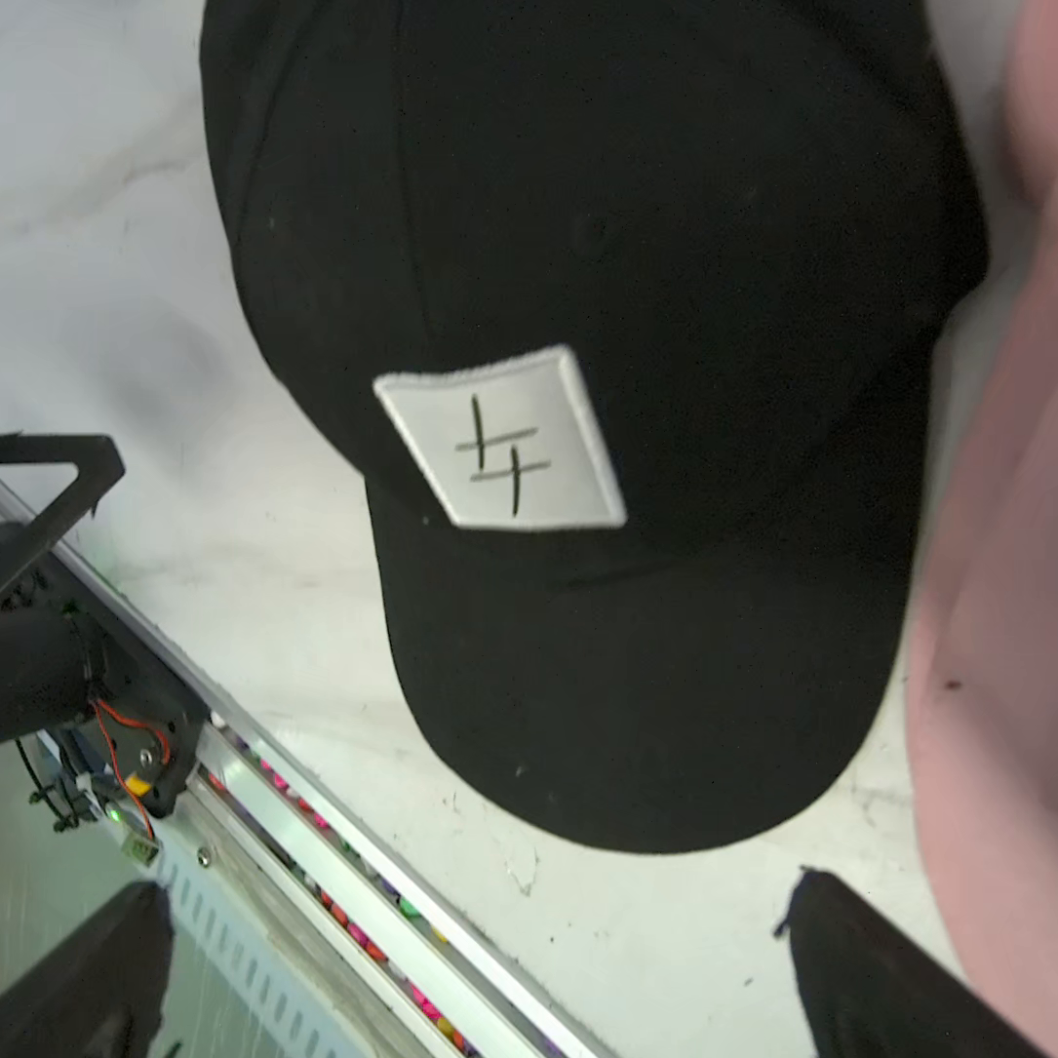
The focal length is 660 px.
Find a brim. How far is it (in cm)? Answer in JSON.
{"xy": [655, 708], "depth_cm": 19.8}
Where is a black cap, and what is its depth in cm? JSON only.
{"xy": [565, 147], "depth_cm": 13.1}
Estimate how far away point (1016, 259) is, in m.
0.15
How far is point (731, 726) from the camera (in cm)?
18.8
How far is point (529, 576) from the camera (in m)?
0.21
